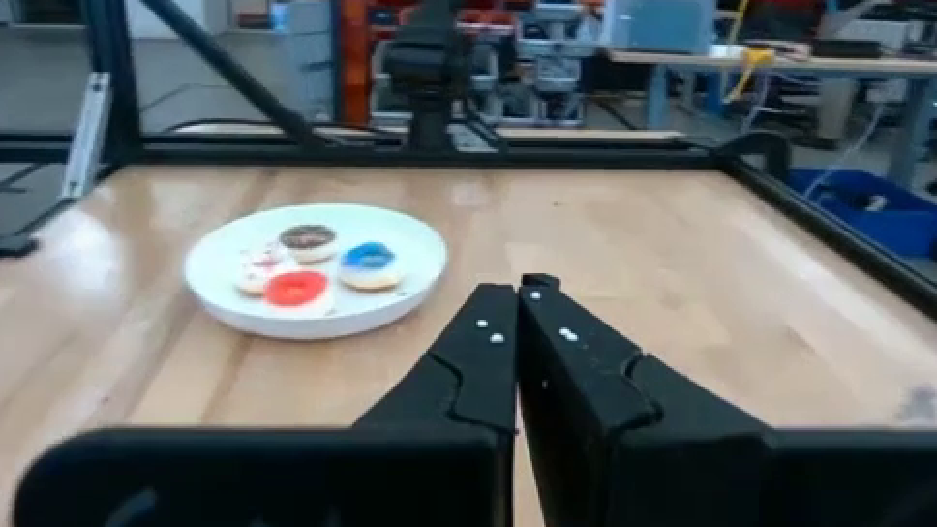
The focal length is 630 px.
Operator: Along the line the hand is pointing, how far ahead of the fingertips does the larger blue donut at pixel (368, 256) lie? Reply in plain English.
Robot: Close to 330 millimetres.
Operator: How much left-right adjustment before the fingers are lined up with the larger blue donut at pixel (368, 256)? Reply in plain English.
Robot: That's 74 millimetres left.
